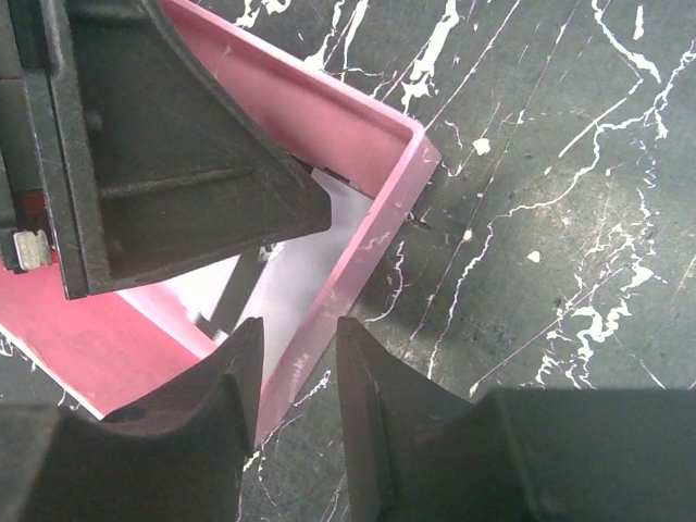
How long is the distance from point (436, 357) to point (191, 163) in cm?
13.5

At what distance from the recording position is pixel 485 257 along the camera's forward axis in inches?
7.84

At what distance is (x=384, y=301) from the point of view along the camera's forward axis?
21.2 cm

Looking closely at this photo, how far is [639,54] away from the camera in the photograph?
177 millimetres

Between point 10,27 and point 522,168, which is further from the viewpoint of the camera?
point 522,168

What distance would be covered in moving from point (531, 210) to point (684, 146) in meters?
0.054

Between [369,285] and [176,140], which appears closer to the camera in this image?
[176,140]

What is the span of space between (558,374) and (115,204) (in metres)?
0.176

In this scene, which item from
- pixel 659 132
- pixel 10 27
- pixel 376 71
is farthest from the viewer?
pixel 376 71

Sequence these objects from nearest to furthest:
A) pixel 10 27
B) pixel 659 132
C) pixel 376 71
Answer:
pixel 10 27
pixel 659 132
pixel 376 71

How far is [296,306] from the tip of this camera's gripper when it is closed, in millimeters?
59

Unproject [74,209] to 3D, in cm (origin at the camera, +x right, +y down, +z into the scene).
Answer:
(-6.0, -1.1, 9.8)

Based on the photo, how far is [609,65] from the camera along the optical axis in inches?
7.09

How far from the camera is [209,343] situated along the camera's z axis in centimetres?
22.4

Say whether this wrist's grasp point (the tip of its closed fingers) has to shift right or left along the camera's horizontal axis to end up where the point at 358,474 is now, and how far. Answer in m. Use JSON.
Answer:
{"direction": "right", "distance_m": 0.018}

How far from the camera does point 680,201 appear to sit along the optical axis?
7.07 inches

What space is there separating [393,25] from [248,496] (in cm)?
23.9

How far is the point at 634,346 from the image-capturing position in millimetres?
189

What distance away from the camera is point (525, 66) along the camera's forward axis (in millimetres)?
187

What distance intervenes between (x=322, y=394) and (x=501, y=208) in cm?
11.7

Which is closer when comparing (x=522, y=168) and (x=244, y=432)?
(x=244, y=432)

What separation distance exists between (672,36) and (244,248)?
0.165 m

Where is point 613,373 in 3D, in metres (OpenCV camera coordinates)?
(0.103, 0.044, 0.192)

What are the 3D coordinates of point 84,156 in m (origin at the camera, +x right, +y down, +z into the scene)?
(-0.057, -0.023, 0.096)

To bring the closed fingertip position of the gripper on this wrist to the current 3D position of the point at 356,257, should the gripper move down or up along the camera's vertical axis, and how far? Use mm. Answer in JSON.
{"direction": "up", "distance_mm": 22}

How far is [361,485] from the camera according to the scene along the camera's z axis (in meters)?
0.090

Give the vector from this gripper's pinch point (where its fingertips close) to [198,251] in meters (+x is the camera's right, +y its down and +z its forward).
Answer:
(-0.026, -0.023, -0.020)
